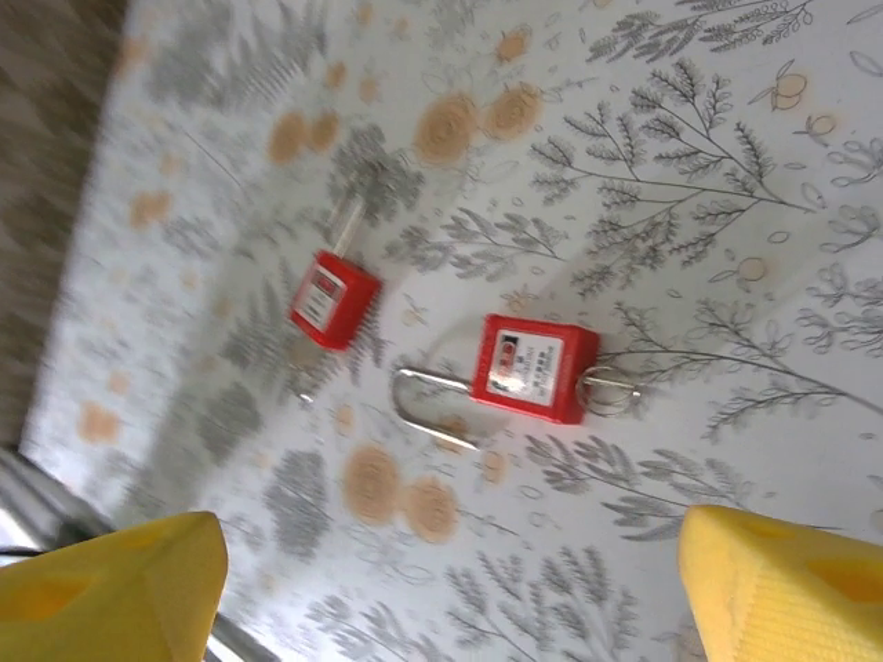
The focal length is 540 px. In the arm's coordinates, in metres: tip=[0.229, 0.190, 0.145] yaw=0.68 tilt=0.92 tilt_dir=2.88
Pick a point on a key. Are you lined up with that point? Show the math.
Key: pixel (606, 390)
Going straight down, the gripper lands at: (673, 498)
Gap right in the image ≈ -0.021 m
Gap up in the image ≈ 0.041 m
Image right, in the arm's axes = (cos(yaw), sin(yaw)) = (cos(0.68), sin(0.68)) = (0.778, 0.629)
Image up, in the arm's axes = (-sin(yaw), cos(yaw)) = (-0.629, 0.778)
Move = gap right × image right + gap up × image up = -0.021 × (0.778, 0.629) + 0.041 × (-0.629, 0.778) = (-0.042, 0.019) m
Target = tip + move = (0.229, 0.190) + (-0.042, 0.019) = (0.187, 0.209) m
Length of the move = √((-0.042)² + 0.019²) = 0.046 m
Lined up (within 0.02 m)? 0.046 ≥ 0.02, so no
